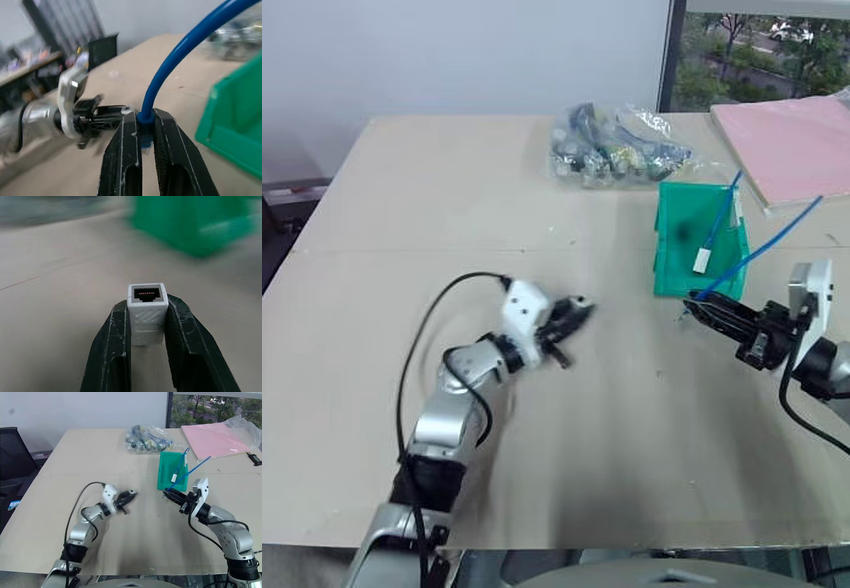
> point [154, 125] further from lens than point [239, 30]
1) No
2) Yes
1
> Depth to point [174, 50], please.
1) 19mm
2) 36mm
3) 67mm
3
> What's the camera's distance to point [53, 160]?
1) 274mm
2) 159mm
1
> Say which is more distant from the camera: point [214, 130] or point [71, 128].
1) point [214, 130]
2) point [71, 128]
2
